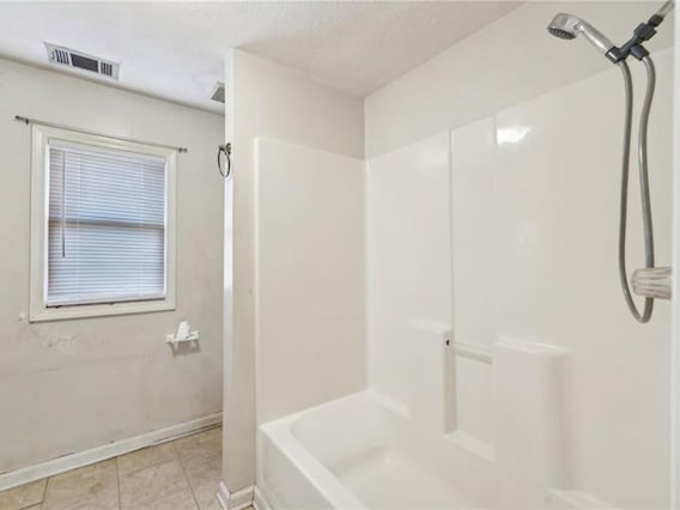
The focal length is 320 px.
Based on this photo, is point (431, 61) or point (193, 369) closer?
point (431, 61)

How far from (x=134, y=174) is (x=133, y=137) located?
254 millimetres

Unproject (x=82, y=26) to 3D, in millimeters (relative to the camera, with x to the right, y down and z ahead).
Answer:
(-1278, -1128, 1568)

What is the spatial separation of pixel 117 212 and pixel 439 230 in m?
2.14

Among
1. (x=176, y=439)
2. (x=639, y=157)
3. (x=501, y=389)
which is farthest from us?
(x=176, y=439)

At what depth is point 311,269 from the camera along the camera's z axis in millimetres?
1941

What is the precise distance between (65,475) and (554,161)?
3121 millimetres

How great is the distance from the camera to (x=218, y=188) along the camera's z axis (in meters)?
2.57

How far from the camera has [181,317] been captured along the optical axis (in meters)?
2.41

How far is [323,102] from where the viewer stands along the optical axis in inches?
81.6

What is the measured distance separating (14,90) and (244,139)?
1.43m

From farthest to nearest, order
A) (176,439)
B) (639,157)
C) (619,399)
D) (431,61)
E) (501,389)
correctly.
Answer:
(176,439) > (431,61) > (501,389) > (619,399) > (639,157)

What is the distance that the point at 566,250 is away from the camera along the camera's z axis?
127 centimetres

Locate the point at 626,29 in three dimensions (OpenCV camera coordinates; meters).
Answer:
(1.05, -0.83, 1.19)

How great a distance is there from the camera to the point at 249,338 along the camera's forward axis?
175 cm

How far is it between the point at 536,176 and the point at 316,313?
1.33 meters

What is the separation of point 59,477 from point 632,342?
9.85 feet

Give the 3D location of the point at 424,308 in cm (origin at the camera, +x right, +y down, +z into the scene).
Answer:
(48, 30, 182)

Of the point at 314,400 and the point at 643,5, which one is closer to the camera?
the point at 643,5

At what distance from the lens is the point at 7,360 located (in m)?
1.83

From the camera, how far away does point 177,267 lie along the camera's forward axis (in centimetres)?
240

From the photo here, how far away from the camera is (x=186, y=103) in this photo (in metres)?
2.40

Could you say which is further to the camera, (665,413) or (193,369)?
(193,369)
